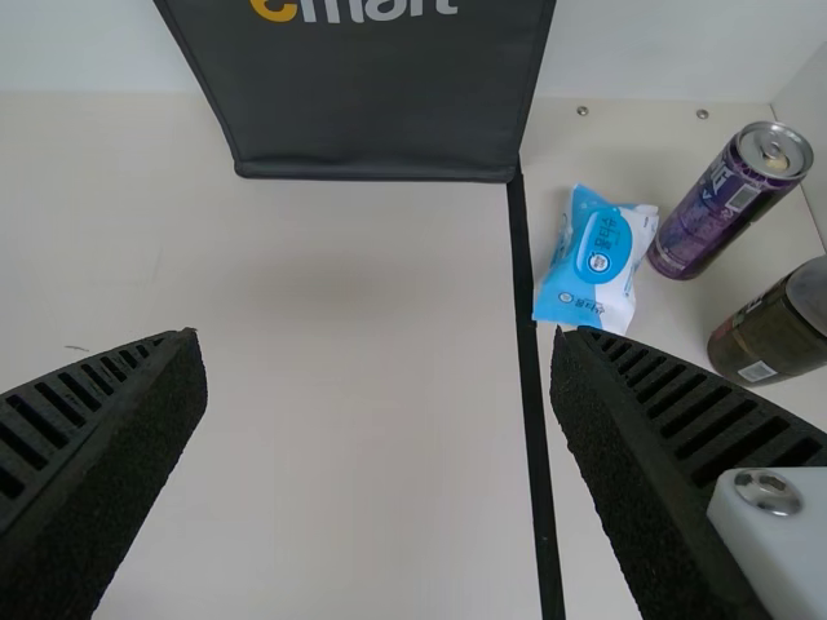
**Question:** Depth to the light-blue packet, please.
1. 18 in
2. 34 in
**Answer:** 1

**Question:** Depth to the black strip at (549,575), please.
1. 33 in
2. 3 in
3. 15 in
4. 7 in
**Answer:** 3

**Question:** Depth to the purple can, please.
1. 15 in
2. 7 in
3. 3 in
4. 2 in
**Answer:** 1

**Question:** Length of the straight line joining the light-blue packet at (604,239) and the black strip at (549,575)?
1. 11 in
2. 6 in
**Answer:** 1

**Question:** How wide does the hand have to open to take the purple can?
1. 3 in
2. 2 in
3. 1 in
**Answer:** 2

